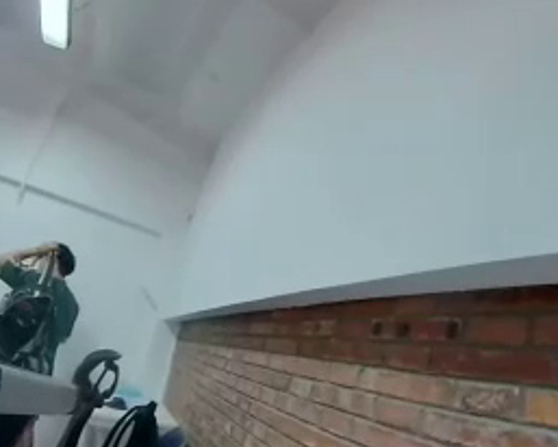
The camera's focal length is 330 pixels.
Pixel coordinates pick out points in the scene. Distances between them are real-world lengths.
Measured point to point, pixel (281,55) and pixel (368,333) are 2168 millimeters apart.
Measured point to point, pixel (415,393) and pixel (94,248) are 2831 millimeters apart.
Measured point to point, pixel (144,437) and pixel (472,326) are 1514 millimeters apart.
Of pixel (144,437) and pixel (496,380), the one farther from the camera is pixel (144,437).
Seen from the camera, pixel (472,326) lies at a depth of 482 millimeters.
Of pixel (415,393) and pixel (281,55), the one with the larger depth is pixel (281,55).
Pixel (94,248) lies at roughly 2684 millimeters from the camera.
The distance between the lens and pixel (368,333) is 705 millimeters.
